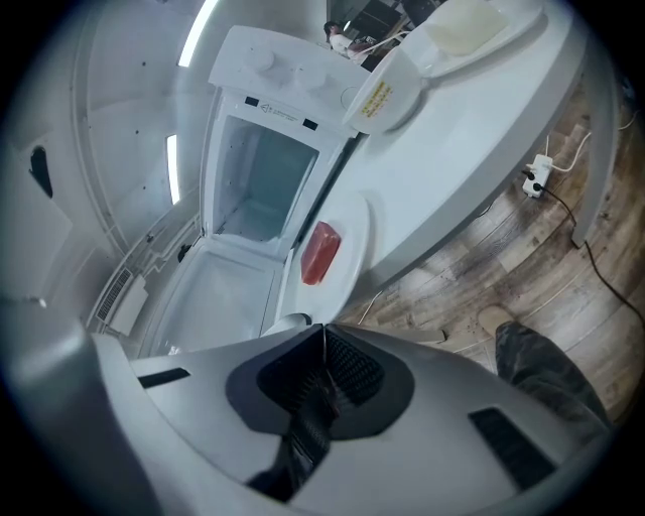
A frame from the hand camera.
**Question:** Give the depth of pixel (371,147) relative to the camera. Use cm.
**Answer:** about 16.7 centimetres

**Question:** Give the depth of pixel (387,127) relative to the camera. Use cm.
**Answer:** about 11.2 centimetres

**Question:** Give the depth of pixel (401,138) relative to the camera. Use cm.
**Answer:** about 11.0 centimetres

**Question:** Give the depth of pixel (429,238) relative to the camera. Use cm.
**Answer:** about 7.8 centimetres

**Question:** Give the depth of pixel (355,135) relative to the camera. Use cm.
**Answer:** about 18.9 centimetres

